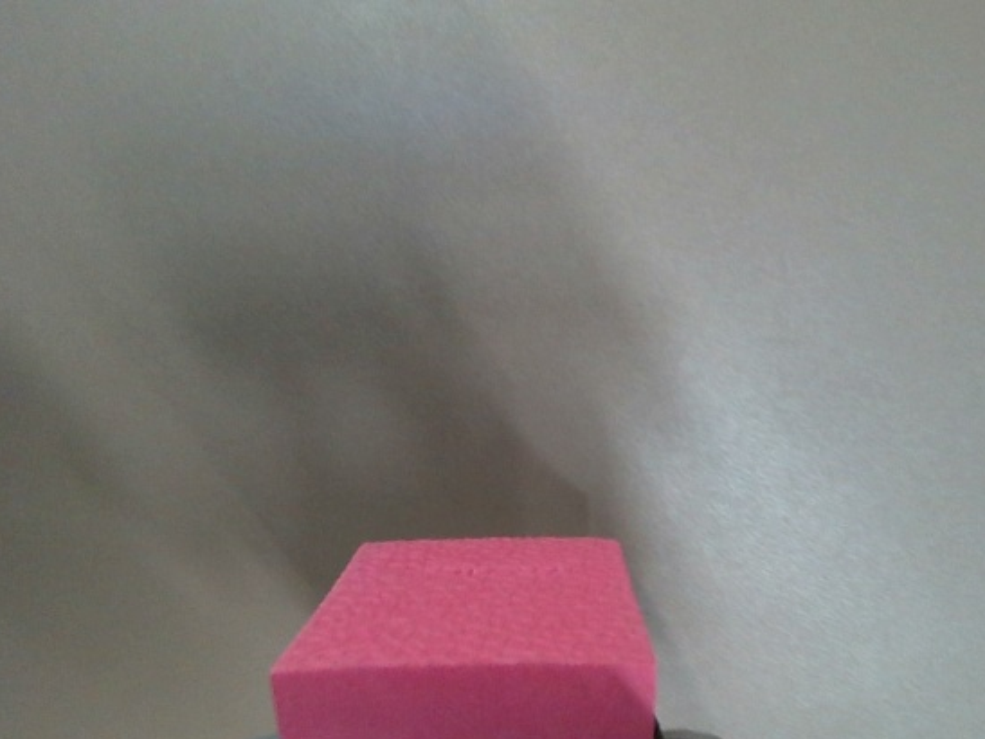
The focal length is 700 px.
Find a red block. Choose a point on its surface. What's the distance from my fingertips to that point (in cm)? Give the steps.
Where the fingertips would meet: at (489, 689), depth ≈ 16.4 cm
Red block: at (465, 693), depth ≈ 10.5 cm
Forward = object depth − fingertip depth = 10.5 − 16.4 = -5.9 cm
Right of the fingertips ≈ 0.0 cm
Down from the fingertips ≈ -2.1 cm
Straight-line distance = √(forward² + right² + down²) = √((-5.9)² + 0.0² + (-2.1)²) = 6.3 cm
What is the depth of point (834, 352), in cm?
18.1
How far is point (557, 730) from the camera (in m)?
0.106
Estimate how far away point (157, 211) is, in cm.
18.8
